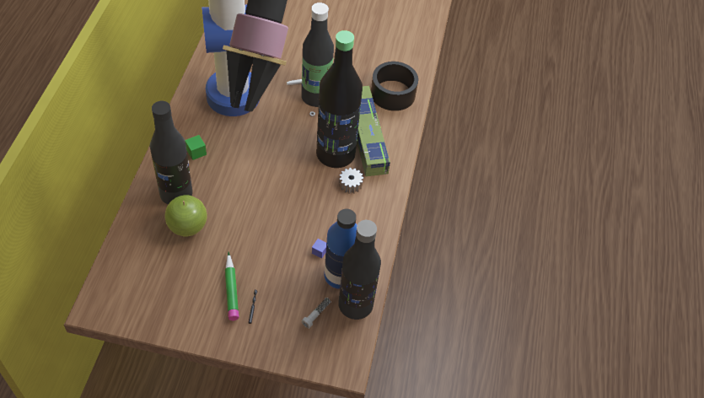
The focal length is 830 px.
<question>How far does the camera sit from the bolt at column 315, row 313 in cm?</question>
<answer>138 cm.</answer>
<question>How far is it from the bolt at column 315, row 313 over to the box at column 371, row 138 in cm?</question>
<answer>38 cm</answer>
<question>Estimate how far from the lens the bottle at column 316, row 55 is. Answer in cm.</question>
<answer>I'd estimate 155 cm.</answer>
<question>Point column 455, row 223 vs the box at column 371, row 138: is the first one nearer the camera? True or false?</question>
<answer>false</answer>
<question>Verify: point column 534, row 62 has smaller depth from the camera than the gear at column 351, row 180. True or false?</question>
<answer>false</answer>
